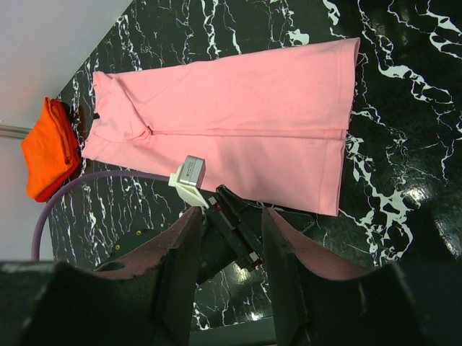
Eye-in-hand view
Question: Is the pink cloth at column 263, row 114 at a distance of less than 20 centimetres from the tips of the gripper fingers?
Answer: nope

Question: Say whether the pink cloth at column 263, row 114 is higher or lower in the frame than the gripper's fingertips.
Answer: higher

